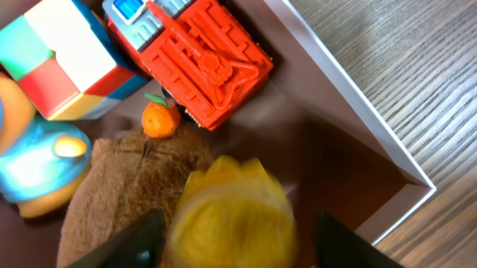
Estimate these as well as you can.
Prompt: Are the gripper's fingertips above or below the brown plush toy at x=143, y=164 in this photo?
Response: Below

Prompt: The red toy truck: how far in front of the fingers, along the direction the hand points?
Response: ~4.0 cm

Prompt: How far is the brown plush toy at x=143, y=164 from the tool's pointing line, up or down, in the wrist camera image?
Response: Up by 0.6 cm

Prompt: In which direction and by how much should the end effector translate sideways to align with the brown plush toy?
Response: Left by 4.6 cm

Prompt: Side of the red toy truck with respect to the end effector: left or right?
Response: Left

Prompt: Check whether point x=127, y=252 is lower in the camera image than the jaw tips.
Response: Yes

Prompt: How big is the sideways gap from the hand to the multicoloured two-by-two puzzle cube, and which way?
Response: Left by 9.1 cm

